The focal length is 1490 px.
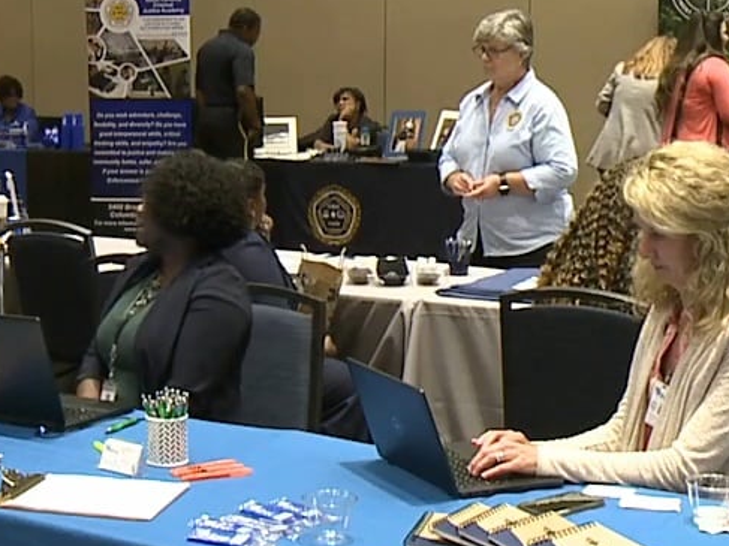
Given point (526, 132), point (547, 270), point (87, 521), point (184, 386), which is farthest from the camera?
point (526, 132)

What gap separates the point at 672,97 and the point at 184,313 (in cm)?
325

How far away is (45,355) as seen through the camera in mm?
2687

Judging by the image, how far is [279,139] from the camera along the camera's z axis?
29.1 ft

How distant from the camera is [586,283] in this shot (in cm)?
396

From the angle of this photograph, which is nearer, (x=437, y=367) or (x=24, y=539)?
(x=24, y=539)

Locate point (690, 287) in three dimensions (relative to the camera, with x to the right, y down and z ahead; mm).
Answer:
(533, 26, 2534)

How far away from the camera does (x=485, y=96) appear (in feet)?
16.6

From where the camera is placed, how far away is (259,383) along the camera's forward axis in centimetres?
331

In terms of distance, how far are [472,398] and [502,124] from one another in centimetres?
103

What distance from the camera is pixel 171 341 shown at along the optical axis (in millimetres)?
3147

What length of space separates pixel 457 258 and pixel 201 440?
2305 millimetres

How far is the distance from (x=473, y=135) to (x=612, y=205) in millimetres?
1185

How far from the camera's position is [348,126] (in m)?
9.58

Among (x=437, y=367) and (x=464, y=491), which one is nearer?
(x=464, y=491)

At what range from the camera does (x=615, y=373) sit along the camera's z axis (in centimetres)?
314

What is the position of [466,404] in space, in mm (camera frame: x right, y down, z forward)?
(293, 386, 4408)

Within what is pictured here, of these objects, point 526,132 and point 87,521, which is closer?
point 87,521

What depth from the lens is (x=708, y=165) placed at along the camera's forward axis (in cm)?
248

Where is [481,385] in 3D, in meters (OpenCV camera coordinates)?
(0.33, 0.33, 4.38)

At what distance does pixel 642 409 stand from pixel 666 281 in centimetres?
24

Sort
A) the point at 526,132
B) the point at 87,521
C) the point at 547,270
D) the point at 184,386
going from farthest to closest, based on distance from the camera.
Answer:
the point at 526,132 → the point at 547,270 → the point at 184,386 → the point at 87,521

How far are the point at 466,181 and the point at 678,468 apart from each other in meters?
2.56
